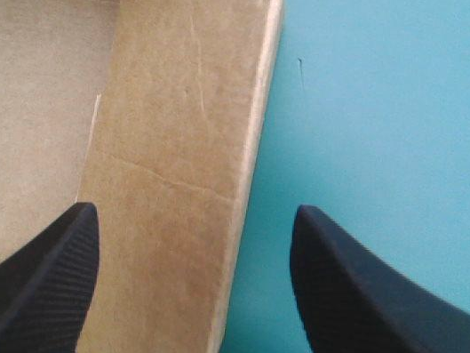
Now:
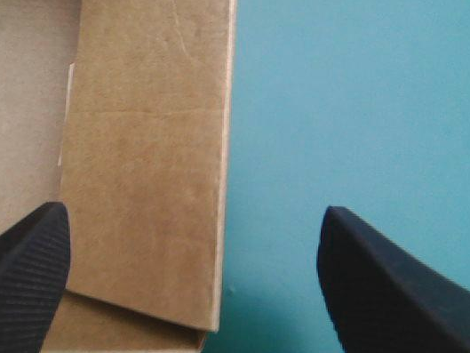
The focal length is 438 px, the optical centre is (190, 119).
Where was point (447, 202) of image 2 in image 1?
out of view
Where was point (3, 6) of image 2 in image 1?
[55, 15]
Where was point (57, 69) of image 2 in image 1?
[102, 86]
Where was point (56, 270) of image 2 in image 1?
on the gripper
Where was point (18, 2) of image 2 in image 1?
[70, 11]
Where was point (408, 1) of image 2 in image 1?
out of view
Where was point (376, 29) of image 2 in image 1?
out of view
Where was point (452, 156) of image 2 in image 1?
out of view
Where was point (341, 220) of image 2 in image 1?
on the gripper
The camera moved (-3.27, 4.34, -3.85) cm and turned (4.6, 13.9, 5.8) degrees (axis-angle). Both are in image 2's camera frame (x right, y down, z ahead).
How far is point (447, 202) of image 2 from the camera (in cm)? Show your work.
In image 1: out of view, so can't triangulate
Depth ≈ 29.2 cm
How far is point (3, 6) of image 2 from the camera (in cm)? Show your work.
In image 1: (55, 15)
Lens distortion: small
Corrected for the turn = (55, 15) rotated by (-4.6, -13.9, -5.8) degrees = (-80, 63)
Parallax in x = -80 − 3 = -83 px
Pixels from centre = -80 − 190 = -270 px
Depth = (focal length × move right − pixels from centre × move ahead) / parallax = (438 × (-3.27) − (-270) × (-3.85)) / (-83) = (-1432.26 − 1039.5) / (-83) = -2471.76 / (-83) = 29.8 cm
